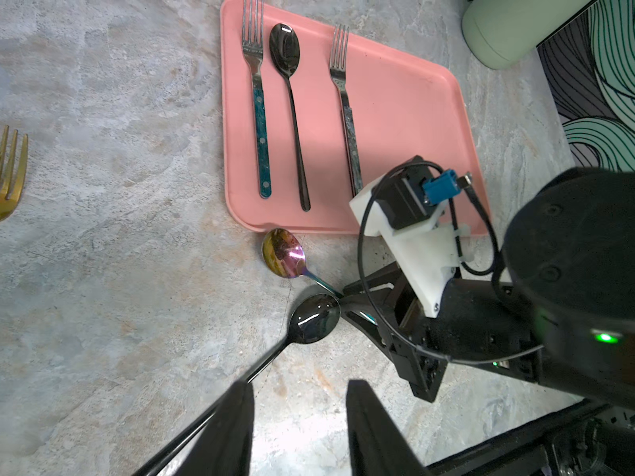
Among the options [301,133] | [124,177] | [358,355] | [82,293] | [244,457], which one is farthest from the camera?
[301,133]

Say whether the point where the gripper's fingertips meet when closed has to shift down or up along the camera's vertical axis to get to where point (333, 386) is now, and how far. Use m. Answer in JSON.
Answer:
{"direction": "down", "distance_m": 0.083}

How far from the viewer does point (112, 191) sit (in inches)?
8.45

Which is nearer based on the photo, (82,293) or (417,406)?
(82,293)

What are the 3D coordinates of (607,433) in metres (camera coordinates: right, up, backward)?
(0.402, -0.255, -0.395)

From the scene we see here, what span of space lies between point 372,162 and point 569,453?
425 mm

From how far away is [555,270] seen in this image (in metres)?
0.109

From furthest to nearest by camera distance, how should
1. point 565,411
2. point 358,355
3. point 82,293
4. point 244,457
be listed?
point 565,411
point 358,355
point 82,293
point 244,457

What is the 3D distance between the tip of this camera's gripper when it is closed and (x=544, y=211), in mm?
122

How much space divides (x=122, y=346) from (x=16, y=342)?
6.4 centimetres

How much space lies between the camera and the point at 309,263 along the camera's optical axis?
277mm

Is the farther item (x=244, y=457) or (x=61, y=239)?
(x=61, y=239)

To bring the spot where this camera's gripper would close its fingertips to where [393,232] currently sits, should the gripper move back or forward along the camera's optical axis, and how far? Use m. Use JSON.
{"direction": "forward", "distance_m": 0.084}

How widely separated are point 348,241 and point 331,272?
0.041 m

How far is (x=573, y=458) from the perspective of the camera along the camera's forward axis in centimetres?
35.6

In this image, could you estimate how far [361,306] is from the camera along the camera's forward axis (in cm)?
23.6

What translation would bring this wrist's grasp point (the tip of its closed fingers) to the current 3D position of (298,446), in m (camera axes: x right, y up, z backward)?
(-0.011, -0.119, -0.135)

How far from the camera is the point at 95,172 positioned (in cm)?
21.3

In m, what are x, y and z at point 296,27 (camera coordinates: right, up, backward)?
(-0.029, 0.254, -0.344)

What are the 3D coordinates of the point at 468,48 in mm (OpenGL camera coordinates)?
(284, 335, -526)

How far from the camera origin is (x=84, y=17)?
0.782 feet

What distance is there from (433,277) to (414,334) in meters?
0.039

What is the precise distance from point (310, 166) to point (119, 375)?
25.0 centimetres

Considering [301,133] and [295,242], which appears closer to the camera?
[295,242]

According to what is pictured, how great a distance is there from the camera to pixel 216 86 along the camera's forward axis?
0.279 meters

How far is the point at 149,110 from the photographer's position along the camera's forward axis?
24.4 centimetres

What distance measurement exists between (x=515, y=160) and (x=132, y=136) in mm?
580
